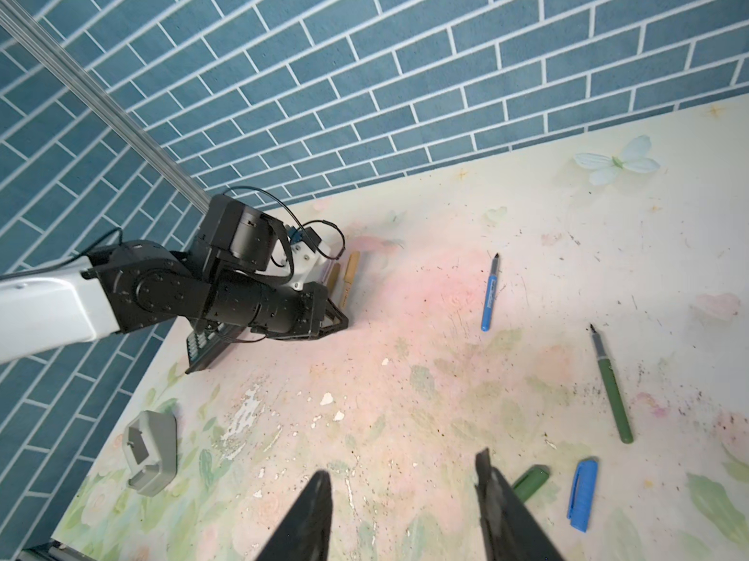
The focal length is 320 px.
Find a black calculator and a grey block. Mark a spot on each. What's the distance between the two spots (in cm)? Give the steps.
Black calculator: at (205, 348), depth ≈ 60.4 cm
Grey block: at (152, 446), depth ≈ 51.2 cm
Offset in the image plane ≈ 13.5 cm
Depth offset = 60.4 − 51.2 = 9.2 cm
Straight-line distance = √(offset in the image plane² + depth offset²) = √(13.5² + 9.2²) = 16.3 cm
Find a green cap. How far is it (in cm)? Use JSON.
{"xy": [533, 481], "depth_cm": 31.9}
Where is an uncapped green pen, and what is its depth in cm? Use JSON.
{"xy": [612, 393], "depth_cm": 33.4}
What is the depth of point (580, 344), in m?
0.38
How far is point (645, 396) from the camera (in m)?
0.33
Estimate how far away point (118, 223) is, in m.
0.71
